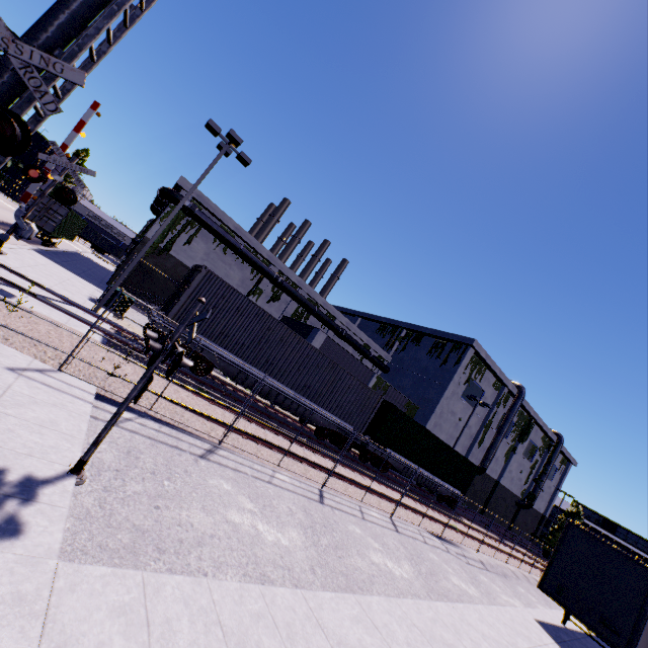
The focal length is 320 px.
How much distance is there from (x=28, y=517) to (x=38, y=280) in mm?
13381

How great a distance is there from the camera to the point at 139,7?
6.26 metres

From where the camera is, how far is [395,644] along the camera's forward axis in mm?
5113

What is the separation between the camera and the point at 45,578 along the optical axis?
2.88 metres

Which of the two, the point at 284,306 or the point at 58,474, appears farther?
the point at 284,306

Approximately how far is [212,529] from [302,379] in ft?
34.6

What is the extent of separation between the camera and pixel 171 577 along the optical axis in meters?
3.70

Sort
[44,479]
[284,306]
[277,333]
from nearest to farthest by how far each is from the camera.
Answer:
[44,479] → [277,333] → [284,306]

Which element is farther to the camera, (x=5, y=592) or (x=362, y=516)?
(x=362, y=516)

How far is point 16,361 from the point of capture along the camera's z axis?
606 cm

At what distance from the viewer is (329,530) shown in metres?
8.34

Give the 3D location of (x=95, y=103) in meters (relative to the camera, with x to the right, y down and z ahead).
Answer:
(-9.87, -9.52, 14.00)

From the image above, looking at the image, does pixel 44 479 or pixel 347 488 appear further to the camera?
pixel 347 488

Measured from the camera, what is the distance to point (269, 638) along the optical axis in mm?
3752

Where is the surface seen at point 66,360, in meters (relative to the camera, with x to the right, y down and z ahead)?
(-5.41, 0.78, 6.80)

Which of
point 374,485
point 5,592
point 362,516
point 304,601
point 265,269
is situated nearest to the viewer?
point 5,592

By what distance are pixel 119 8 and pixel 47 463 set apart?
24.0 ft

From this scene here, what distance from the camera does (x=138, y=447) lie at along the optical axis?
250 inches

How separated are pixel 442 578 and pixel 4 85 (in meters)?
16.1

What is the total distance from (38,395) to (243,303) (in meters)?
8.82

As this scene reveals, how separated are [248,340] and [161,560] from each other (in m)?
10.3

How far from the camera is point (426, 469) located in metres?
22.6

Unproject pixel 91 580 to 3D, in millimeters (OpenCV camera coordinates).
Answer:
(-2227, 2460, 3105)
